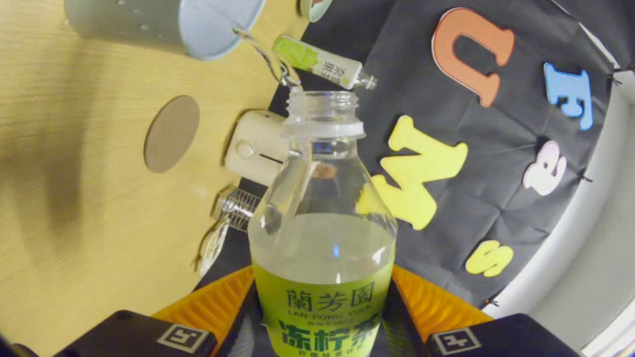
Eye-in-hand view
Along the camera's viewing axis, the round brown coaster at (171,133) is 32 cm out.
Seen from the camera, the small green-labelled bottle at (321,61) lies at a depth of 44 cm.
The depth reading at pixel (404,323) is 8 cm.
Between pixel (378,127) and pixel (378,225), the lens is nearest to pixel (378,225).
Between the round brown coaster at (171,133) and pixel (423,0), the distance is 76 cm.
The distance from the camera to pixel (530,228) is 94 cm.
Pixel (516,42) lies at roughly 61 cm from the camera.
